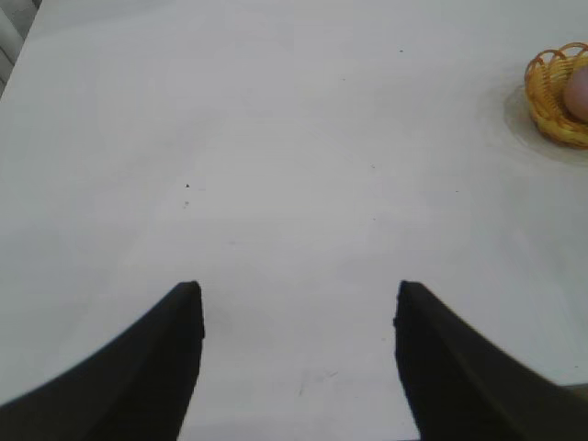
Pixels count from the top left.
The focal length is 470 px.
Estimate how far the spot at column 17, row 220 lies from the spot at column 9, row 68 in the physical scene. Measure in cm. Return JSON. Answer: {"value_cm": 29}
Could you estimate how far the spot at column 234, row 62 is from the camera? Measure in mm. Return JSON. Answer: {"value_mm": 528}
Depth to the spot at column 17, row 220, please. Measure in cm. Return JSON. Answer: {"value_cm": 41}
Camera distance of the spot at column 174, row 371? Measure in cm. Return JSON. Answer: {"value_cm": 10}
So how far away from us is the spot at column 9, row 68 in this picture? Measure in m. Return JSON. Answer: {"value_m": 0.59}
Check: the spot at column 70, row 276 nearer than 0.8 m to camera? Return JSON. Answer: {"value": true}
